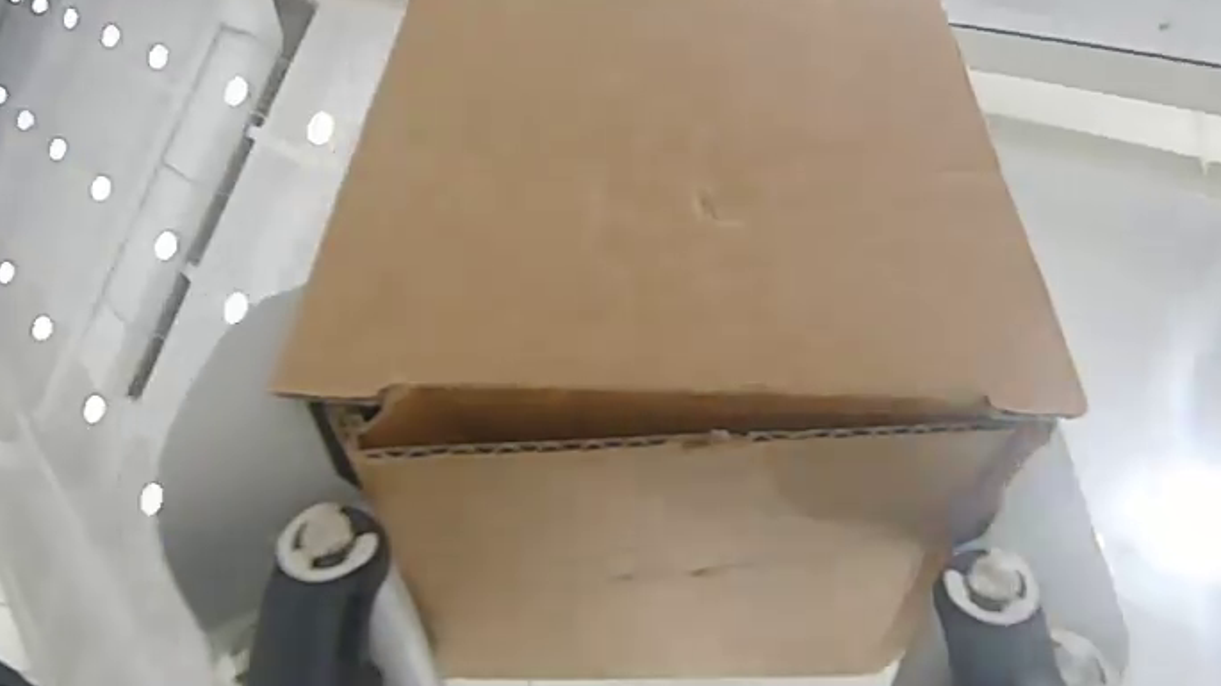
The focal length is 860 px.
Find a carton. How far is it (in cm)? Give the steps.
Location: (667, 339)
Edge pixels: (295, 320), (1066, 345)
Span in the image = √((1066 − 295)² + (345 − 320)²) = 771 px
Physical span ≈ 8.4 cm
Distance = focal length × physical span ÷ span in the image = 860 × 8.4 ÷ 771 = 9.4 cm
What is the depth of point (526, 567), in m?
0.109
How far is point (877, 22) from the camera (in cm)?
12.6
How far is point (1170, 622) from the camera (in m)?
4.052
